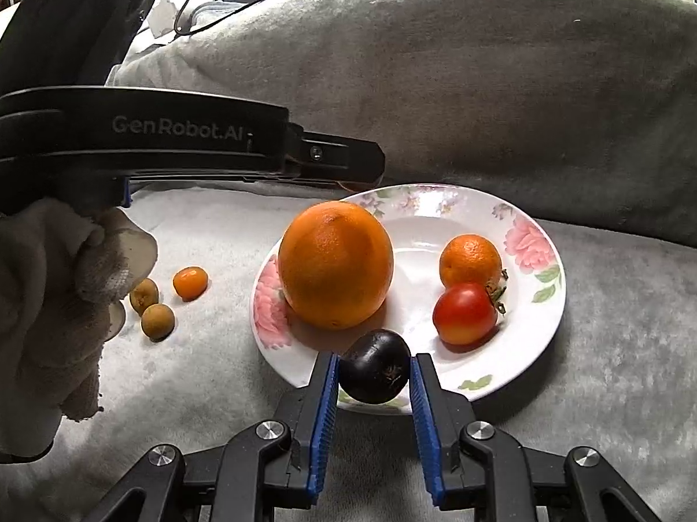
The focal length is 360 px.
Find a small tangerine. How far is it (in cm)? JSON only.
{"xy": [470, 260], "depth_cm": 18.7}
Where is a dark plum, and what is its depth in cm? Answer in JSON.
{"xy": [375, 366], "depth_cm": 11.4}
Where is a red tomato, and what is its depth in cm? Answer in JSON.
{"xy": [464, 314], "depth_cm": 16.8}
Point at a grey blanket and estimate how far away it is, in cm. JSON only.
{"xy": [657, 370], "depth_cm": 14.4}
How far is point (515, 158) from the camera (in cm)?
23.7
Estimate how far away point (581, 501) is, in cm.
5.1
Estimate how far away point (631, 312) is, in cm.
17.6
